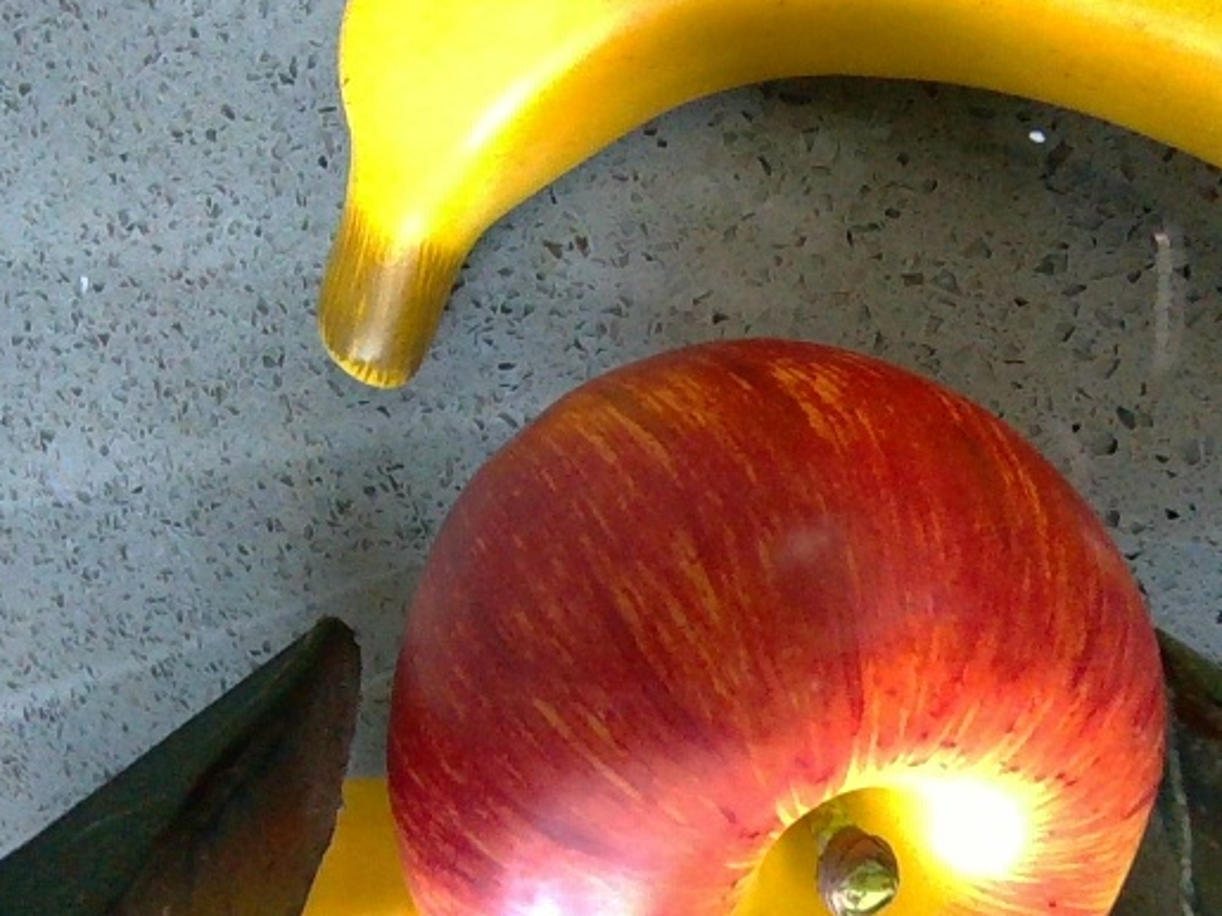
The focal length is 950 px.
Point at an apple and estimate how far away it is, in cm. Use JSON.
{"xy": [777, 720], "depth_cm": 6.6}
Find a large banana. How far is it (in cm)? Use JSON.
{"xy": [535, 13], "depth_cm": 10.3}
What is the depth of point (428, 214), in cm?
12.5
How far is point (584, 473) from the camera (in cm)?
7.6
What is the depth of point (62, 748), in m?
0.206
